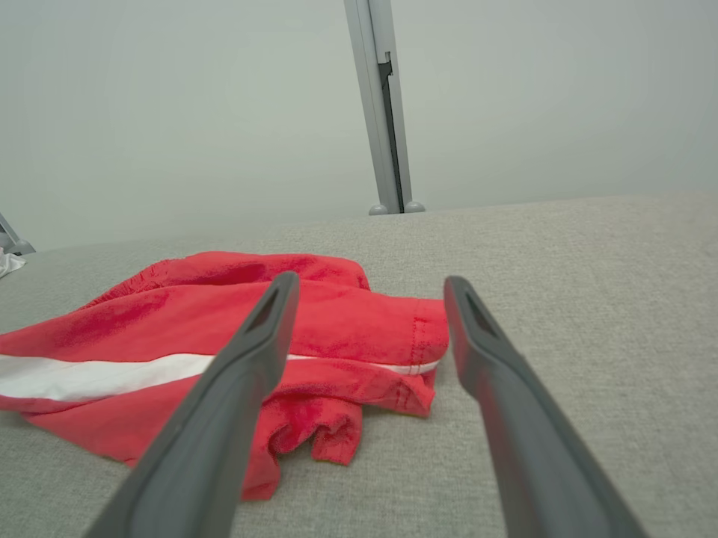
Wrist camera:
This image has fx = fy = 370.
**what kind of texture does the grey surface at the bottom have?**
fine speckled, fabric-like

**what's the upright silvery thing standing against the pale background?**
it looks like a metal post or frame with a dark strip running down it.

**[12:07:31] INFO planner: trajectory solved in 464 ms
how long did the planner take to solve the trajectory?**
464 ms

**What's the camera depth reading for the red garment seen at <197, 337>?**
approximately 23.3 cm

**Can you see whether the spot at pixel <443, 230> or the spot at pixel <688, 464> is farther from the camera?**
the spot at pixel <443, 230>

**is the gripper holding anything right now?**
no, its fingers are open with nothing between them.

